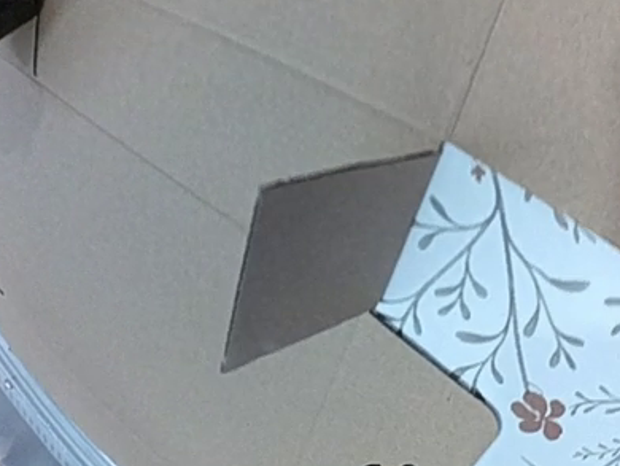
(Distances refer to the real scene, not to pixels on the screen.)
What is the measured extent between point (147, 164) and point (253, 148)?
58 millimetres

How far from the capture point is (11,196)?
300 millimetres

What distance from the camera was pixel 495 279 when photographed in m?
0.142

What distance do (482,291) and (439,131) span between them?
4.7cm

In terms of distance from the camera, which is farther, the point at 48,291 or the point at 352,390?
the point at 48,291

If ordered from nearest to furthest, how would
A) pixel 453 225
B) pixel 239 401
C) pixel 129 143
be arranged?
pixel 453 225 → pixel 129 143 → pixel 239 401

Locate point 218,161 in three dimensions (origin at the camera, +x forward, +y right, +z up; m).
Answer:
(0.185, -0.032, 0.024)

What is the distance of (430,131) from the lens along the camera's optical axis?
0.137 m

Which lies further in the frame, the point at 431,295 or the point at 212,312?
the point at 212,312

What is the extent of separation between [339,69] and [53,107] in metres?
0.162

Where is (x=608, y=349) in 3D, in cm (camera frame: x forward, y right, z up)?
(13.0, 8.0, -3.3)

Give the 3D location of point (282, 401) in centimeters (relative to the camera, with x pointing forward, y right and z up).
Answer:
(21.5, -1.2, -6.9)

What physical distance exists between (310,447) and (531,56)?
175 millimetres

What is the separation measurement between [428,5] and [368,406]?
13.6 cm

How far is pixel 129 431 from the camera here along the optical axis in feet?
1.054

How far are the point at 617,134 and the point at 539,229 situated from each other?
0.106ft

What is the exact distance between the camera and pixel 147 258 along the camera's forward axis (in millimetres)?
232

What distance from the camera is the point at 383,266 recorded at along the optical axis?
0.504 feet

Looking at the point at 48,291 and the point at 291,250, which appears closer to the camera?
the point at 291,250

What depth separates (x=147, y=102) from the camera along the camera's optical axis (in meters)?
0.197

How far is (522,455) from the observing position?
15.9 cm

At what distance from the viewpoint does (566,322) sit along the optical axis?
0.134m

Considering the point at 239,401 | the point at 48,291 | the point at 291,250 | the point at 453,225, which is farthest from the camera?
the point at 48,291
